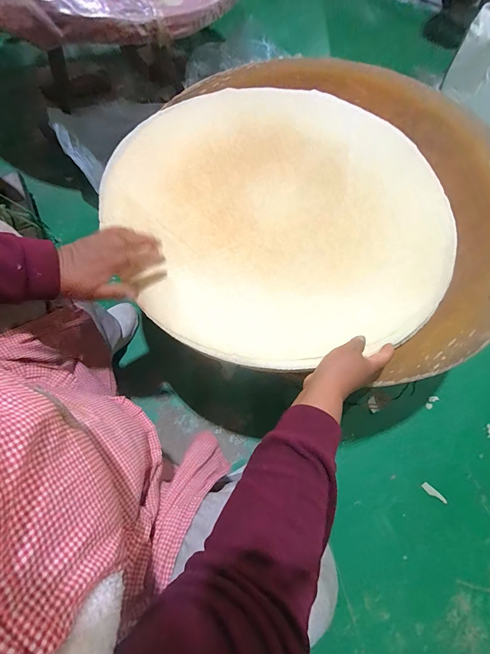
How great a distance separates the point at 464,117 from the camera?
66.1 centimetres

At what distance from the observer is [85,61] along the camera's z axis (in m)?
1.076

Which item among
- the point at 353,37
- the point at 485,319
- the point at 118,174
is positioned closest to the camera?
the point at 485,319

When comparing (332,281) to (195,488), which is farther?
(332,281)

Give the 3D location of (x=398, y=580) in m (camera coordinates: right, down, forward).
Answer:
(0.334, 0.550, 0.671)

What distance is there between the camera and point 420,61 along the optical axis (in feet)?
3.931

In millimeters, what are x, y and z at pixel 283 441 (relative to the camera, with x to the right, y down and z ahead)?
(39, 118, 317)

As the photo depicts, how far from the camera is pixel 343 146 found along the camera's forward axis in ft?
1.994

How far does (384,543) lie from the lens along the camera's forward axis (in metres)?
0.692

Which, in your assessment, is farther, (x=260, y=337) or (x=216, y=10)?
(x=216, y=10)

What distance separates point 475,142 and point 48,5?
0.885m

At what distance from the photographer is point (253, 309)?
475 mm

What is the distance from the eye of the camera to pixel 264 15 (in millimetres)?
1101

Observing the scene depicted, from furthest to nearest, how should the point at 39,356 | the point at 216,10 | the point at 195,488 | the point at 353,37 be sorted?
the point at 353,37
the point at 216,10
the point at 39,356
the point at 195,488

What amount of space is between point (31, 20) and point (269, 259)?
657 millimetres

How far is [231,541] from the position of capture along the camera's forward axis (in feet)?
0.858

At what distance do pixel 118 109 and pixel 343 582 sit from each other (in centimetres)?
127.7

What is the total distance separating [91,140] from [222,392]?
2.550 ft

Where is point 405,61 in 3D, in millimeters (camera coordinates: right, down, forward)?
(638, -1055, 1226)

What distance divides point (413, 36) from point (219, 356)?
5.113 feet

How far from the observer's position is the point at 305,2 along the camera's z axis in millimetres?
1339

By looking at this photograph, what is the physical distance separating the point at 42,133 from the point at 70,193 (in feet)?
0.873
